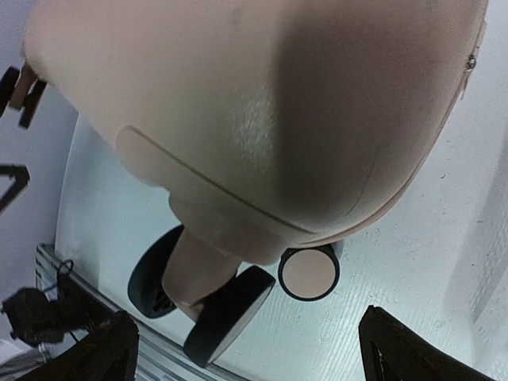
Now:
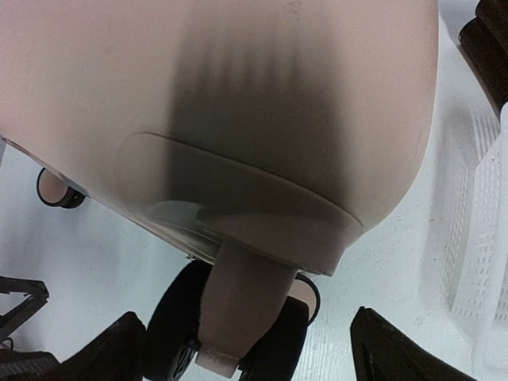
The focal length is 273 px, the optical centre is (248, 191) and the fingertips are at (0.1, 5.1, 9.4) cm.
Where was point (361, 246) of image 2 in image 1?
[398, 231]
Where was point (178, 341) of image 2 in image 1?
[155, 284]
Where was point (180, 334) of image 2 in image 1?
[156, 279]
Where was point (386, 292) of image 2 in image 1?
[413, 285]
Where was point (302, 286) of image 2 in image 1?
[318, 258]
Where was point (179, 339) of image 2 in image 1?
[155, 282]
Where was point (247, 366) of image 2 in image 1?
[206, 310]
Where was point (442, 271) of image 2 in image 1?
[477, 278]
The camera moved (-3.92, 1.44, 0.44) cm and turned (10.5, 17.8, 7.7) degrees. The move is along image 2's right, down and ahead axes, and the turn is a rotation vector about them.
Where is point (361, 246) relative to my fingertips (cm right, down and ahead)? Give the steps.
Same point in image 1: (398, 231)
Lens distortion: too large to triangulate
Depth by eye ≈ 26.1 cm
Right of the camera ≈ 11.6 cm
Down from the camera ≈ 5.6 cm
Offset = (right, down, depth) - fingertips = (11.6, 5.6, 26.1) - (0.1, 5.1, 9.4) = (11.5, 0.5, 16.7) cm
Is that point where the fingertips would close? no
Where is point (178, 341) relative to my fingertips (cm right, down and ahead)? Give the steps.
Same point in image 1: (155, 284)
Lens distortion: large, but it mostly cancels out here
Without the rotation = (155, 284) rotated by (-10.5, -17.8, -7.7) degrees = (51, 391)
Parallax in x = 51 - 178 = -127 px
Pixels from centre = 51 - 248 = -197 px
Depth = (focal length · move right - pixels from centre · move ahead) / parallax = (273 · (-3.92) - (-197) · 0.44) / (-127) = (-1070.16 - (-86.68)) / (-127) = -983.48 / (-127) = 7.7 cm
Right of the camera ≈ -2.2 cm
Down from the camera ≈ 4.9 cm
Offset = (right, down, depth) - fingertips = (-2.2, 4.9, 7.7) - (0.1, 5.1, 9.4) = (-2.3, -0.2, -1.7) cm
Is that point where the fingertips would close? maybe
